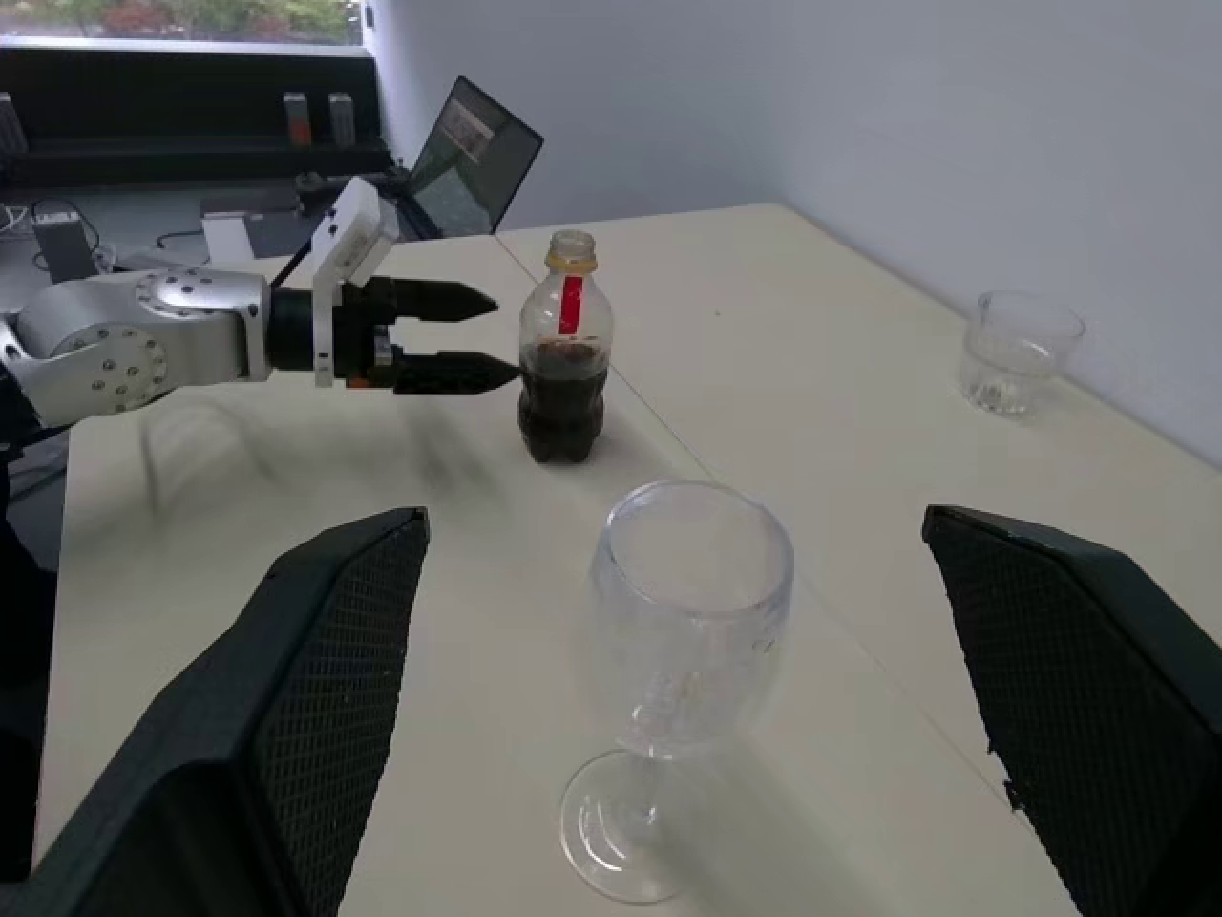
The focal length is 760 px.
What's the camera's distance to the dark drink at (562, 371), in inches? 18.4 inches
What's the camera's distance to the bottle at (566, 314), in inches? 17.6 inches
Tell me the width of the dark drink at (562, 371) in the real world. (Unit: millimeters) 53 millimeters
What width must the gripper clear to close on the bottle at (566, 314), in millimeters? 56 millimeters
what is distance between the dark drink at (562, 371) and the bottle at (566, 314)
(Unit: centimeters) 3.8 centimeters
